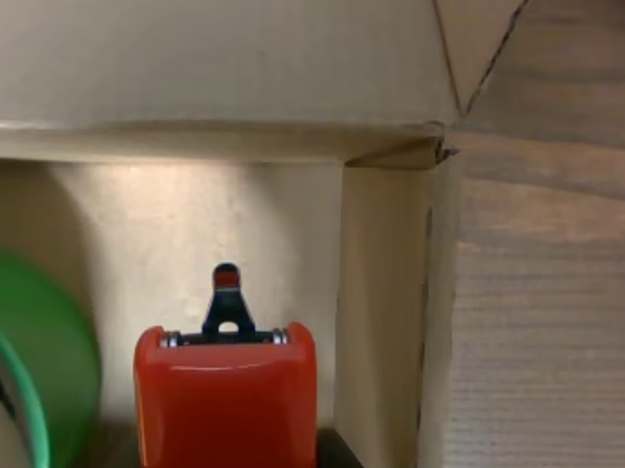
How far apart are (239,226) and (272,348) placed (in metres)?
0.119

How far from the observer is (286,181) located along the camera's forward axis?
0.188 m

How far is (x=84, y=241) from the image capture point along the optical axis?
0.184 metres

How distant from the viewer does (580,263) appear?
0.651ft

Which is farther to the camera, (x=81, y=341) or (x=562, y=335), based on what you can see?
(x=562, y=335)

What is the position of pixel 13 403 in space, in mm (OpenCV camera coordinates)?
(-68, 38, 125)

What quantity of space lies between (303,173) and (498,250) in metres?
0.067

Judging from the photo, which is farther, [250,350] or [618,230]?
[618,230]

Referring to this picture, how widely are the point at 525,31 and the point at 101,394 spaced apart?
0.574ft

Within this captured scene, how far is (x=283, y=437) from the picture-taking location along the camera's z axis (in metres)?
0.072

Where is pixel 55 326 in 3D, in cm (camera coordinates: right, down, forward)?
(-7.3, 2.6, 16.0)

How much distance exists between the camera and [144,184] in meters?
0.184

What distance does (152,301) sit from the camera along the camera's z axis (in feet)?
0.617

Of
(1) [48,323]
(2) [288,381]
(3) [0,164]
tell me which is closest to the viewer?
(2) [288,381]

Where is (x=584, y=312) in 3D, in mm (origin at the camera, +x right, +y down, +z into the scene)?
(86, 26, 200)

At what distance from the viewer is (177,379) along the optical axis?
0.226 feet

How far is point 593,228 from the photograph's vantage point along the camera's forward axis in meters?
0.197

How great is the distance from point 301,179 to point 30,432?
10.6 cm

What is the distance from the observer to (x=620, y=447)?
8.11 inches

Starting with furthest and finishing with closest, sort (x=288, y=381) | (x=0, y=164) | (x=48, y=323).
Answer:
1. (x=0, y=164)
2. (x=48, y=323)
3. (x=288, y=381)

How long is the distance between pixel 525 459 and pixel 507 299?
0.183 ft

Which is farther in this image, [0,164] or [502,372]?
[502,372]

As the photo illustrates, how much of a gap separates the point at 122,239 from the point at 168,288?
22 mm
